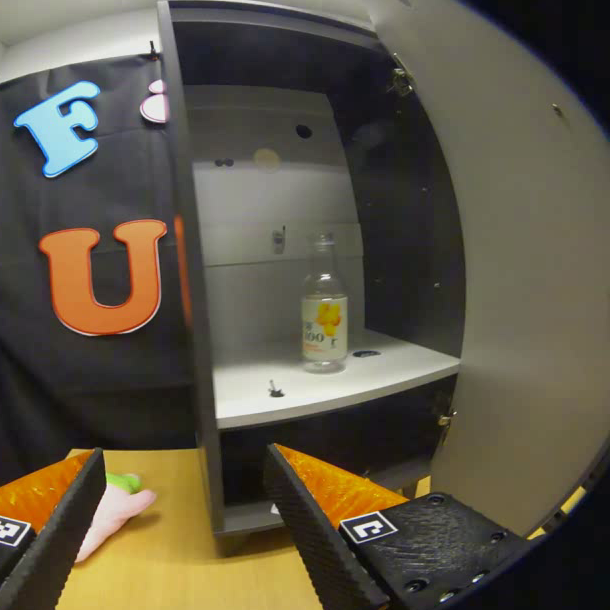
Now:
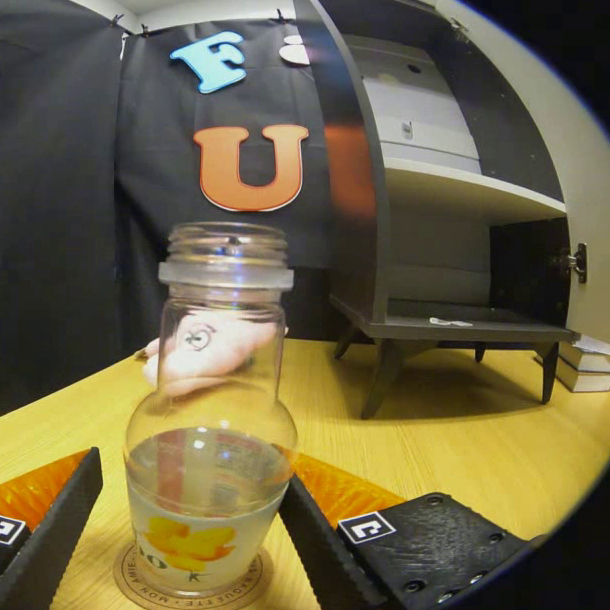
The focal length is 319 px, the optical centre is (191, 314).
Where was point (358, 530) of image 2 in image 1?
on the gripper
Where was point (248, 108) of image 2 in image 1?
[99, 197]
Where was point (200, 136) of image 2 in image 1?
[46, 243]
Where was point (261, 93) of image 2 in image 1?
[114, 173]
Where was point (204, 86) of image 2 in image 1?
[49, 168]
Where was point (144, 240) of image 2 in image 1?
[8, 365]
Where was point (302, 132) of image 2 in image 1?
[159, 228]
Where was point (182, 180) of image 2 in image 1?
[34, 302]
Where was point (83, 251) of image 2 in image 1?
out of view
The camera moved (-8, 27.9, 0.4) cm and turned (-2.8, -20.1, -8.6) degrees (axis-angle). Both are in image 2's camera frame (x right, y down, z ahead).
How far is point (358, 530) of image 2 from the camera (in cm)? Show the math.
Match in image 1: it moves with the camera, so can't triangulate
Depth by eye ≈ 6.3 cm
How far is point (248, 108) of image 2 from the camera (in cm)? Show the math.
Match in image 1: (99, 197)
Lens distortion: too large to triangulate
Depth by eye ≈ 67.9 cm
